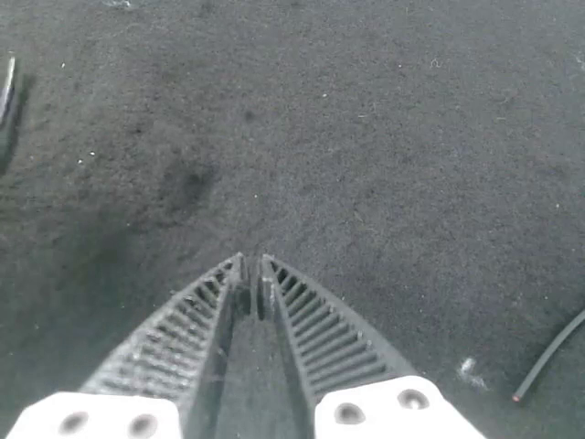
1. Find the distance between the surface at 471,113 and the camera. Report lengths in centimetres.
The depth is 21 centimetres.
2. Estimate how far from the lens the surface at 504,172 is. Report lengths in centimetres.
Roughly 20 centimetres from the viewpoint.
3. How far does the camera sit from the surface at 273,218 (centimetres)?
About 19 centimetres.
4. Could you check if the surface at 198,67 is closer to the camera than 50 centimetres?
Yes
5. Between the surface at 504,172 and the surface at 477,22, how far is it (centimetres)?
Approximately 10 centimetres.
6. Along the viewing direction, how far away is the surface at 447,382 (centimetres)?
It's roughly 16 centimetres from the lens.
